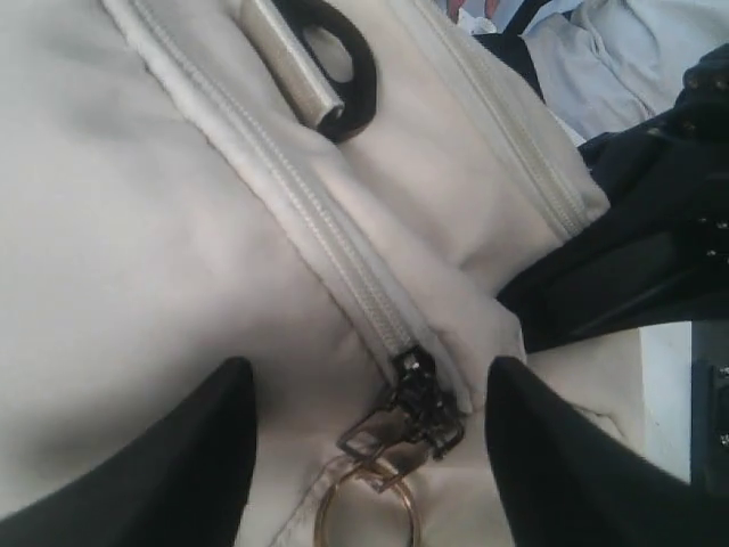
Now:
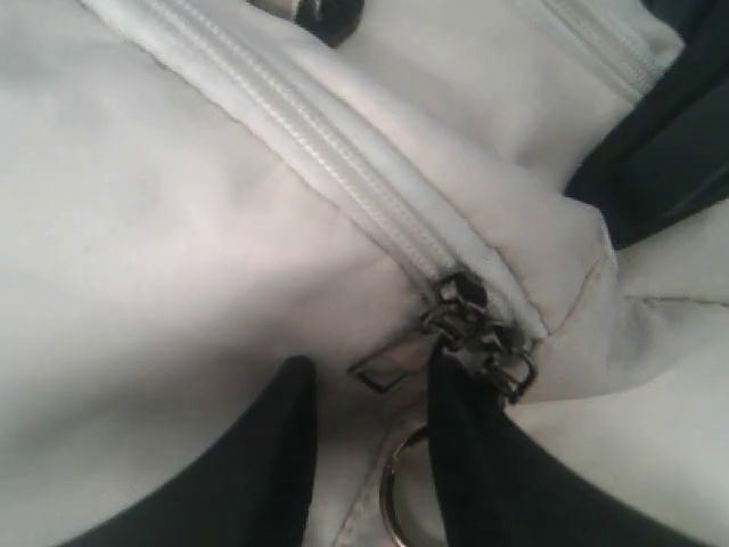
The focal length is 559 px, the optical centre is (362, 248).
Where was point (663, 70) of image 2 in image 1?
[590, 221]
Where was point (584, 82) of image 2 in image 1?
[530, 216]
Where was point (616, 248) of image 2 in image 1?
[527, 351]
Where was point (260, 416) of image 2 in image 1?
on the gripper
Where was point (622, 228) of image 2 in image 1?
[534, 337]
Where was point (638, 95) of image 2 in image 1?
[568, 235]
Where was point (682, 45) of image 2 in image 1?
[608, 206]
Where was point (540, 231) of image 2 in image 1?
[473, 328]
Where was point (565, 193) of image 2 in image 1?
[496, 297]
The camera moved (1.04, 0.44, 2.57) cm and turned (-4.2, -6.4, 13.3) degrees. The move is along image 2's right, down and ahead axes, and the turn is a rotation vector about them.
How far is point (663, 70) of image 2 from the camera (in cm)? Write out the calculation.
In image 1: (590, 221)
Lens distortion: small
With the camera's turn undone = (590, 221) rotated by (4.2, 6.4, -13.3) degrees = (651, 115)
Shift in y = 115 - 70 = 45 px
Pixels from centre = 115 - 248 = -133 px
Depth = (focal length × move down - pixels from centre × move ahead) / shift = (559 × 0.44 - (-133) × 2.57) / 45 = (245.96 - (-341.81)) / 45 = 587.77 / 45 = 13.1 cm
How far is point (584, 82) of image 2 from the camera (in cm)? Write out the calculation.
In image 1: (530, 216)
Lens distortion: small
With the camera's turn undone = (530, 216) rotated by (4.2, 6.4, -13.3) degrees = (585, 126)
Shift in y = 126 - 82 = 44 px
Pixels from centre = 126 - 248 = -122 px
Depth = (focal length × move down - pixels from centre × move ahead) / shift = (559 × 0.44 - (-122) × 2.57) / 44 = (245.96 - (-313.54)) / 44 = 559.5 / 44 = 12.7 cm
